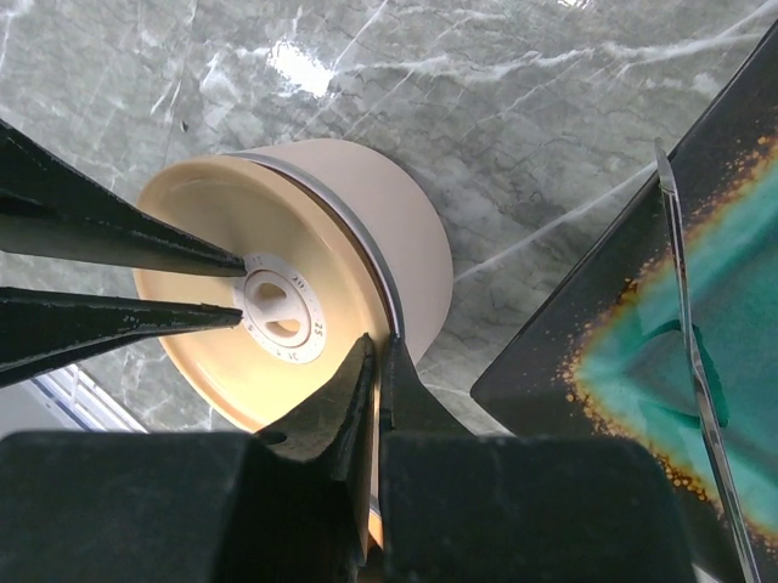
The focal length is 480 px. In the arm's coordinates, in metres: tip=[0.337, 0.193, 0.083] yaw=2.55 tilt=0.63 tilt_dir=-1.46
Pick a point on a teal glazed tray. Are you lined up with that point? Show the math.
Teal glazed tray: at (547, 364)
Going straight down, the gripper lands at: (420, 309)
Gap right in the image: about 0.044 m
Gap up in the image: about -0.023 m
Image right, in the arm's axes = (cos(yaw), sin(yaw)) = (cos(2.55), sin(2.55)) = (-0.830, 0.558)
Image up, in the arm's axes = (-sin(yaw), cos(yaw)) = (-0.558, -0.830)
Move = gap right * image right + gap up * image up = 0.044 * (-0.830, 0.558) + (-0.023) * (-0.558, -0.830) = (-0.024, 0.044) m
New position = tip + move = (0.337, 0.193) + (-0.024, 0.044) = (0.313, 0.237) m
Distance to move = sqrt((-0.024)^2 + 0.044^2) = 0.050 m
Lined up (within 0.02 m)? 0.050 >= 0.02, so no
